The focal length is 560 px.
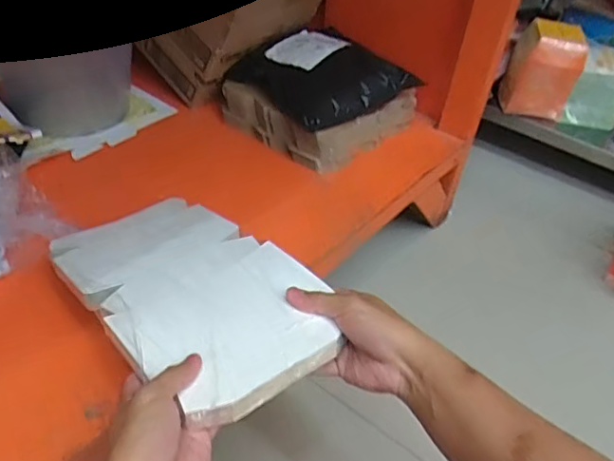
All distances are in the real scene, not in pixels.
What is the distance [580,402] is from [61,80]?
95.6cm

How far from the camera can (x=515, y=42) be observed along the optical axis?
1.230 meters

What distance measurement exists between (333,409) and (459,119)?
509 millimetres

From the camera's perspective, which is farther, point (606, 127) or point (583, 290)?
point (606, 127)

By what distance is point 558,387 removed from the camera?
92.0 centimetres

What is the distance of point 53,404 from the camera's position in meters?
0.507

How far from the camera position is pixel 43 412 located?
1.638 feet

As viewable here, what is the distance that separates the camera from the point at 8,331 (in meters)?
0.571

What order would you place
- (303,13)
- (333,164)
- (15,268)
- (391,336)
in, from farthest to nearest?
(303,13) → (333,164) → (15,268) → (391,336)

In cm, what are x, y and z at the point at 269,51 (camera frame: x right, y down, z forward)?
(-6.1, -28.5, 89.3)

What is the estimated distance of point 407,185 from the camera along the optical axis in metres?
0.822

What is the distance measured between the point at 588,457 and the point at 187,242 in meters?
0.400

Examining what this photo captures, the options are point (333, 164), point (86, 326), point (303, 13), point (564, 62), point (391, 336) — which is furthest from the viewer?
point (564, 62)

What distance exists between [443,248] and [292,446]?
524mm

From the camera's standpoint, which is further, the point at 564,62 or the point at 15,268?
the point at 564,62

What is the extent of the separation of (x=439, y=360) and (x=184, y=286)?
0.236m

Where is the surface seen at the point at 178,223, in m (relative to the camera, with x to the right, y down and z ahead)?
(-0.144, -0.008, 0.626)

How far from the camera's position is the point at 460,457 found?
16.18 inches

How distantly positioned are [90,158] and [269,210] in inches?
11.72

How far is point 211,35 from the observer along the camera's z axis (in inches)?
33.74

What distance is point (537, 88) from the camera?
1.124 m

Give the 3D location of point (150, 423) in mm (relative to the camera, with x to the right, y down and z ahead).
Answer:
(-107, 131, 377)

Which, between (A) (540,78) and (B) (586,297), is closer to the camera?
(B) (586,297)
